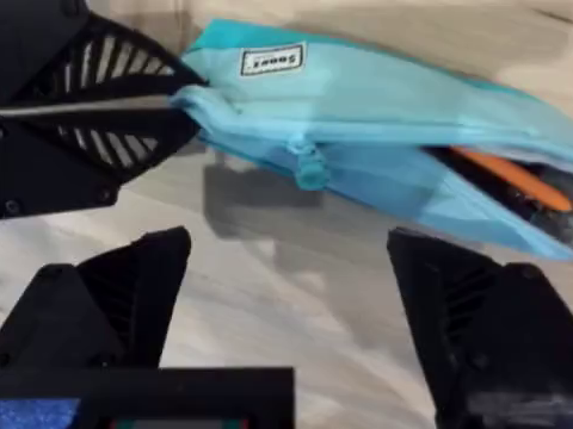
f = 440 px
In the depth comparison of the light blue bag located at (401, 113) and the orange pen located at (509, 179), the closer one is the light blue bag.
The point at (510, 53) appears at a camera distance of 25.2 cm.
Taking the point at (315, 24) as the reference, the point at (338, 346) is farther away by 6.6 cm.
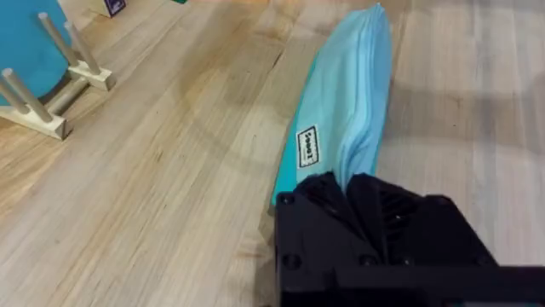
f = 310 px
In the depth comparison of the point at (516, 202) and the bag located at (345, 128), the closer one is the bag located at (345, 128).
The point at (20, 209) appears at a camera distance of 24.9 cm.
Taking the point at (56, 280) as the reference, the point at (168, 40) is farther away by 14.1 cm.
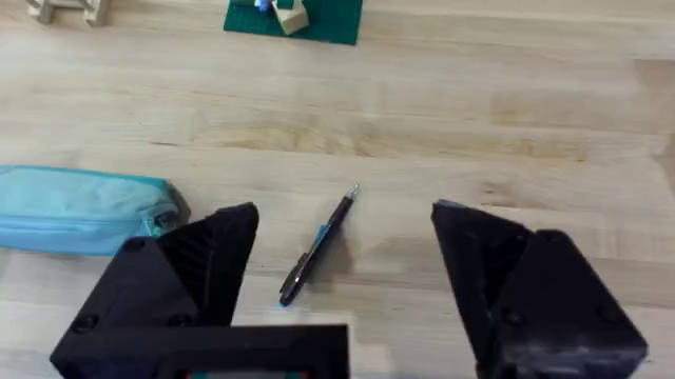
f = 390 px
The dark pen located at (319, 244) appears at a camera distance of 39.3 cm.
Taking the point at (327, 302) as the reference, the point at (18, 59) is farther away by 7.3 cm.
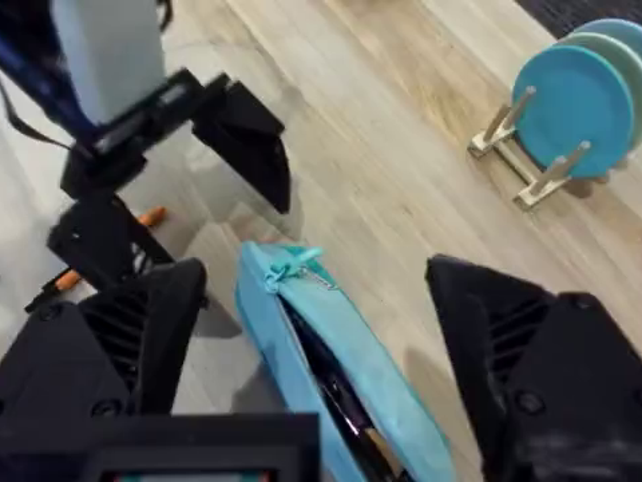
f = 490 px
The wooden stand located at (518, 159) appears at a camera distance of 46.7 cm.
Taking the bag located at (327, 334) as the reference, the point at (566, 145) is farther away by 11.5 cm.
